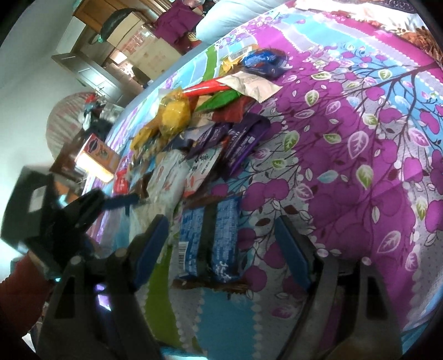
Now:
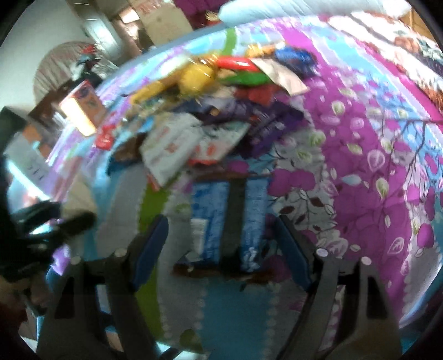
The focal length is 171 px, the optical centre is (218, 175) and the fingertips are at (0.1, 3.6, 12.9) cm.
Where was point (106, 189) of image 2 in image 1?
[127, 229]
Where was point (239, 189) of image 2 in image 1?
[212, 211]
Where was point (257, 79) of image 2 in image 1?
[227, 97]
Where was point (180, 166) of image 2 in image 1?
[177, 199]
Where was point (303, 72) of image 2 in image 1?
[270, 73]
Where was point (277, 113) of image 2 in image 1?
[247, 127]
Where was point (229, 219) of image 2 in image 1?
[203, 238]
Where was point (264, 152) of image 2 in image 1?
[241, 170]
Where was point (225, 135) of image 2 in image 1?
[202, 165]
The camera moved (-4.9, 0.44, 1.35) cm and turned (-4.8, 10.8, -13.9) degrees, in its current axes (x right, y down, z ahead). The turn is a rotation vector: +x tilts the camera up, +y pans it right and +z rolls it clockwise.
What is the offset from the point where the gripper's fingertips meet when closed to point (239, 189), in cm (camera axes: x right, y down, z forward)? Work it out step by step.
In image 1: (212, 211)
Lens distortion: small
With the camera's turn undone = (212, 211) rotated by (4.8, -10.8, 13.9) degrees = (173, 191)
Parallax in x = 173 - 239 = -66 px
Pixels from centre = 173 - 218 = -45 px
Depth = (focal length * move right - pixels from centre * move ahead) / parallax = (171 * (-4.9) - (-45) * 1.35) / (-66) = (-837.9 - (-60.75)) / (-66) = -777.15 / (-66) = 11.8 cm
Right of the camera = (x - centre x) * depth / focal length = (239 - 218) * 11.8 / 171 = 1.4 cm
Down from the camera = (y - centre y) * depth / focal length = (189 - 175) * 11.8 / 171 = 1.0 cm
From the fingertips = (right, down, depth) - fingertips = (1.4, 1.0, 11.8) - (0.1, 3.6, 12.9) = (1.3, -2.6, -1.1) cm
Between the fingers? no
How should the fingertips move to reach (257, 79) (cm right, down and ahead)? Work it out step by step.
In image 1: (227, 97)
Lens distortion: too large to triangulate
Depth by eye: about 18.9 cm
Right of the camera: about 5.1 cm
Down from the camera: about -12.4 cm
From the fingertips = (right, down, depth) - fingertips = (5.1, -12.4, 18.9) - (0.1, 3.6, 12.9) = (5.0, -16.0, 6.0) cm
Between the fingers? no
